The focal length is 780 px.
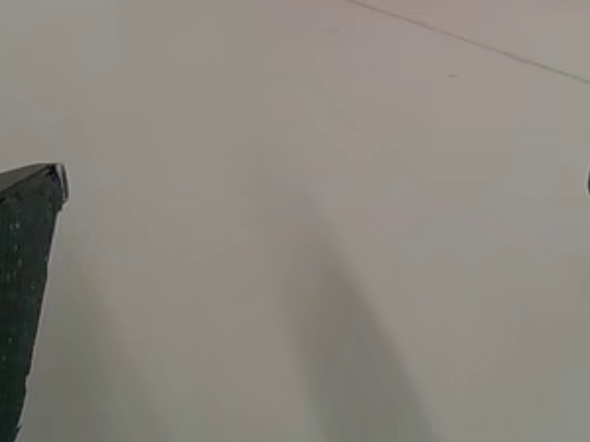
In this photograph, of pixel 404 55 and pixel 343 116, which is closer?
pixel 343 116

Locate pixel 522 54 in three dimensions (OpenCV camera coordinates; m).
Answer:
(0.093, -0.069, 0.315)

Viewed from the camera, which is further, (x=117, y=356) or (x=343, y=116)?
(x=343, y=116)

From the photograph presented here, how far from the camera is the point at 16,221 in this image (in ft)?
0.291

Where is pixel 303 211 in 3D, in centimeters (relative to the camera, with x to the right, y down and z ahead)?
(0.2, -0.3, 19.6)

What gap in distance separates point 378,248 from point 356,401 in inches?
1.90

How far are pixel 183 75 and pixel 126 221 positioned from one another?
8.2 cm

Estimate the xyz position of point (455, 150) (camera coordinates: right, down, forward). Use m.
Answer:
(0.048, -0.022, 0.234)

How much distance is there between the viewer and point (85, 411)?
136 mm

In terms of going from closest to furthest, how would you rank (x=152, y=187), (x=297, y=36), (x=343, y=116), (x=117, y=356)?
(x=117, y=356)
(x=152, y=187)
(x=343, y=116)
(x=297, y=36)

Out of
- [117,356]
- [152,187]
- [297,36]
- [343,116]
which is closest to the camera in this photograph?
[117,356]

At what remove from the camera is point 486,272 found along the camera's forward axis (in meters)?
0.186

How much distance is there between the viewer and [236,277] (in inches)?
6.74

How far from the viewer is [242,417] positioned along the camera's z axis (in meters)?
0.142

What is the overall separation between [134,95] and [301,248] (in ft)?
0.272

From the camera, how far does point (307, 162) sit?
216mm

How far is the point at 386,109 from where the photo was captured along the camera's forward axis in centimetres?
25.2

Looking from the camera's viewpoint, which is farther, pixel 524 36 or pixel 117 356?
pixel 524 36

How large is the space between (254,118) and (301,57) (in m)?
0.054

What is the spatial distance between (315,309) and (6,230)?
9.1cm

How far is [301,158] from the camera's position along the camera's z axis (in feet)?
0.713

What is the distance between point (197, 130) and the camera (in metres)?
0.222

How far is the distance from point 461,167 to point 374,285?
6.6cm
